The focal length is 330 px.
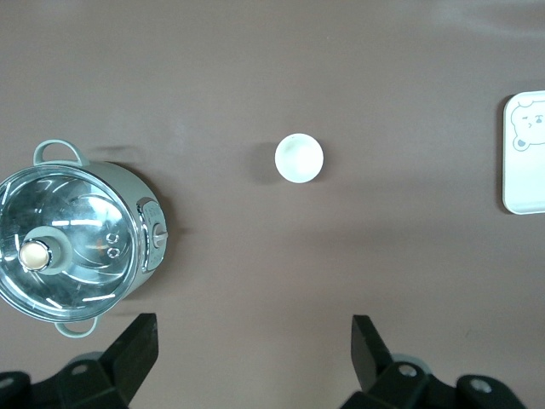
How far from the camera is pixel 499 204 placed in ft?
2.030

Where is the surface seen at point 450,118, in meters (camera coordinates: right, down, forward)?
(0.321, -0.163, 0.599)

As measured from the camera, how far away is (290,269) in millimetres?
633

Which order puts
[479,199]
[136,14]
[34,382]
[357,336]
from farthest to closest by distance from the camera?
[34,382] > [479,199] > [136,14] > [357,336]

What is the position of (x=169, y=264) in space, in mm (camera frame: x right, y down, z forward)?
(-203, 108, 632)

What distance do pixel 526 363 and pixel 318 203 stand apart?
53.6 centimetres

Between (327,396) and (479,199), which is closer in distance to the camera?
(479,199)

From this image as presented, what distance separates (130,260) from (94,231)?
88 millimetres

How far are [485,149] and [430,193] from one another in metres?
0.129

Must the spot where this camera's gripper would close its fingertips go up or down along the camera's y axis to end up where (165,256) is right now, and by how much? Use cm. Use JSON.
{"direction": "down", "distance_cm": 2.9}

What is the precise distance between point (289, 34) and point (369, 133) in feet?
0.737

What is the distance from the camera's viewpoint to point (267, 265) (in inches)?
24.89

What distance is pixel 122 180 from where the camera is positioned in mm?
524

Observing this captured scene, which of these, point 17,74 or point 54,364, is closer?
point 17,74

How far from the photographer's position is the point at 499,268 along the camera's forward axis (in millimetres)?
635

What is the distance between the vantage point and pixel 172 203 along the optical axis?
61.6cm

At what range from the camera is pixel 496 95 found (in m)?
0.594

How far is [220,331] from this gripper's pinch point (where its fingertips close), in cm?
52.6

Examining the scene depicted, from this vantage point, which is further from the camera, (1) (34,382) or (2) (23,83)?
(1) (34,382)

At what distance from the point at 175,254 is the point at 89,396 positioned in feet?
1.842

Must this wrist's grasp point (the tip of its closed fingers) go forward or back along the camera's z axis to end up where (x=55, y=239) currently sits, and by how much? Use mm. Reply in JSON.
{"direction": "forward", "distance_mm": 286}

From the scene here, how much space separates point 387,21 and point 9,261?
2.396ft

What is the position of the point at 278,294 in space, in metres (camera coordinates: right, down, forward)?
(0.005, 0.167, 0.640)

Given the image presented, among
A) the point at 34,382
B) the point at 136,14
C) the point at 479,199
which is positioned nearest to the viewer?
the point at 136,14

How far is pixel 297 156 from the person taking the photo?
54.4 centimetres

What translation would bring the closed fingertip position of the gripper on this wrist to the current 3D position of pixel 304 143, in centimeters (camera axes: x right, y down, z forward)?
(5.8, -16.7, 37.3)

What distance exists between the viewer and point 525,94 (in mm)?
588
